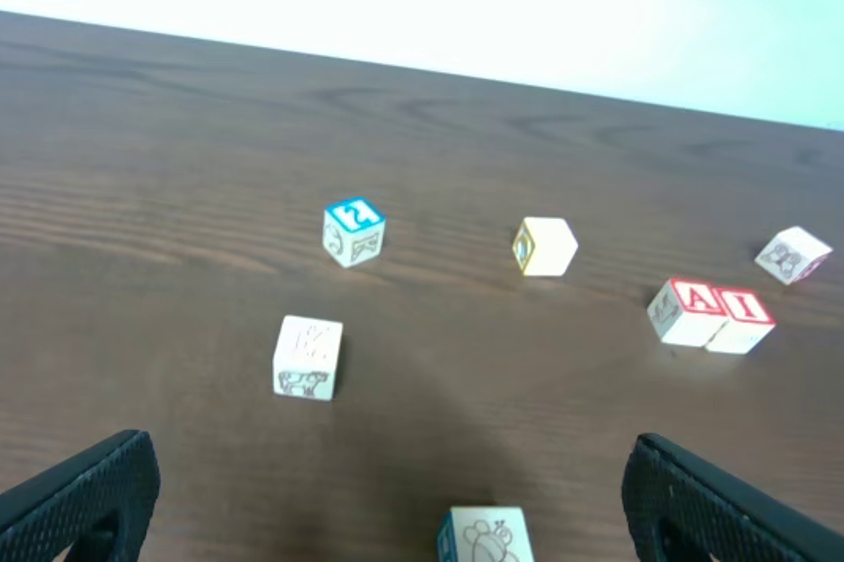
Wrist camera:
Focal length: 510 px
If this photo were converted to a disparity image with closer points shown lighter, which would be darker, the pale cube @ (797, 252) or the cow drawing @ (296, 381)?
the pale cube
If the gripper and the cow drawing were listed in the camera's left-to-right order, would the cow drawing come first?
yes
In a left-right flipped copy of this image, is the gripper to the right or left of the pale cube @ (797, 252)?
right
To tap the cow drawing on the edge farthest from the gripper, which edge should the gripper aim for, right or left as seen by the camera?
left
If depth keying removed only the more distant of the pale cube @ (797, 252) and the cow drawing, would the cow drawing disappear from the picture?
no
